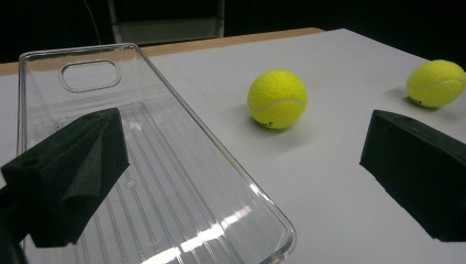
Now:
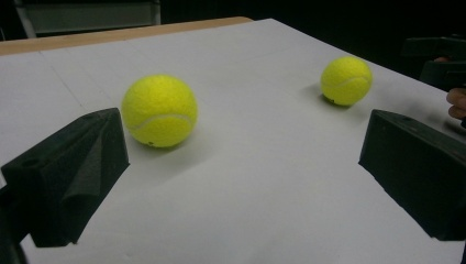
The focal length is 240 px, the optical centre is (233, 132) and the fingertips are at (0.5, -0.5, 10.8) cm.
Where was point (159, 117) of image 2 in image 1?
[283, 101]
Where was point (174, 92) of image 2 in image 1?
[294, 83]
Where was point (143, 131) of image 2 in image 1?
[268, 112]
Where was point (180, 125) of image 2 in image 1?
[297, 110]
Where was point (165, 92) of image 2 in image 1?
[288, 82]
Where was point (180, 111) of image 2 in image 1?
[299, 98]
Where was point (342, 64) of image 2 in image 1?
[433, 67]
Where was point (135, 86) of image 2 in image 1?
[263, 77]
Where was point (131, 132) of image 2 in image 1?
[254, 113]
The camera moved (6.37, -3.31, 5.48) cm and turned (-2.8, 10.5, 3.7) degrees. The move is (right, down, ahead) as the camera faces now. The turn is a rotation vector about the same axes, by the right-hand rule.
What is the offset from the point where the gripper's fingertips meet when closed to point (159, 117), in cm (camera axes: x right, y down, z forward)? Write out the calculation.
In image 1: (283, 101)
Lens distortion: small
Without the rotation = (283, 101) rotated by (2.8, -10.5, -3.7) degrees = (236, 88)
Disparity in x = 236 − 159 = 77 px
Pixels from centre = 236 − 233 = 3 px
Depth = (focal length × move right − pixels from centre × move ahead) / disparity = (240 × 6.37 − 3 × 5.48) / 77 = (1528.8 − 16.44) / 77 = 1512.36 / 77 = 19.6 cm
Right of the camera = (x − centre x) × depth / focal length = (159 − 233) × 19.6 / 240 = -6.0 cm
Down from the camera = (y − centre y) × depth / focal length = (117 − 132) × 19.6 / 240 = -1.2 cm
From the fingertips = (right, down, depth) − fingertips = (-6.0, -1.2, 19.6) − (0.5, -0.5, 10.8) = (-6.5, -0.7, 8.8) cm
Would closing now pinch that exact spot? no
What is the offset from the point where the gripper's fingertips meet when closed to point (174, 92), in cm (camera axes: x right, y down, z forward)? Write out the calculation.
In image 1: (294, 83)
Lens distortion: small
Without the rotation = (294, 83) rotated by (2.8, -10.5, -3.7) degrees = (246, 70)
Disparity in x = 246 − 174 = 72 px
Pixels from centre = 246 − 233 = 13 px
Depth = (focal length × move right − pixels from centre × move ahead) / disparity = (240 × 6.37 − 13 × 5.48) / 72 = (1528.8 − 71.24) / 72 = 1457.56 / 72 = 20.2 cm
Right of the camera = (x − centre x) × depth / focal length = (174 − 233) × 20.2 / 240 = -5.0 cm
Down from the camera = (y − centre y) × depth / focal length = (92 − 132) × 20.2 / 240 = -3.4 cm
From the fingertips = (right, down, depth) − fingertips = (-5.0, -3.4, 20.2) − (0.5, -0.5, 10.8) = (-5.5, -2.9, 9.4) cm
Would closing now pinch that exact spot? no
